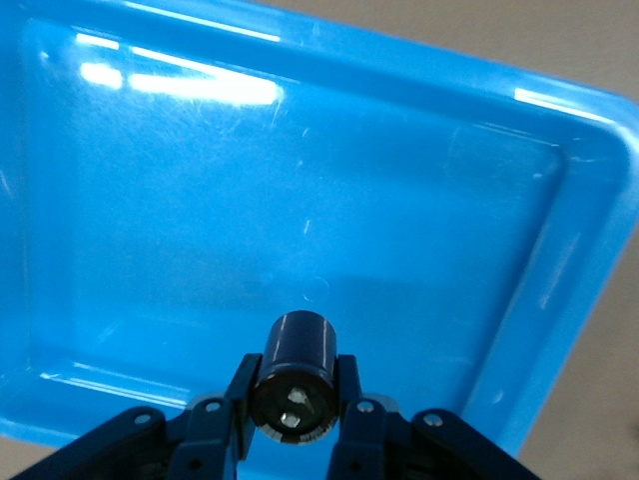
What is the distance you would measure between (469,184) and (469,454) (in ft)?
0.47

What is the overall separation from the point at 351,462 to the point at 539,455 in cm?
25.1

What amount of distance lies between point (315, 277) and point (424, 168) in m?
0.09

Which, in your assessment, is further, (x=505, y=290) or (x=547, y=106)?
(x=505, y=290)

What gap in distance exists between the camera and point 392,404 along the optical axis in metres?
0.16

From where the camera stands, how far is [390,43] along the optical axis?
159mm

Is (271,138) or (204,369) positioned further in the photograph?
(204,369)

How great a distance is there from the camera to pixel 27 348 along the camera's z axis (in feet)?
0.81

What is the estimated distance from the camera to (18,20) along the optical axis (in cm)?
18.2

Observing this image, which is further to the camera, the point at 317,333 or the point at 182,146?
the point at 182,146

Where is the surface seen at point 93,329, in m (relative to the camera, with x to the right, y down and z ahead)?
(-0.144, 0.053, 0.241)

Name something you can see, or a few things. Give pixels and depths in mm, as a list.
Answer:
- blue tray (151, 200): 213 mm

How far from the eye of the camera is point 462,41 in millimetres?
184

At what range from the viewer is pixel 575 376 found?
244mm

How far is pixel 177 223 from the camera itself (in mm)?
217

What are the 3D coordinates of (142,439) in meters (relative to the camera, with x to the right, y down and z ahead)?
(-0.049, 0.052, 0.103)

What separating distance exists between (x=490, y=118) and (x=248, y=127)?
12.1 cm

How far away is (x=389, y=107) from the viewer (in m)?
0.19
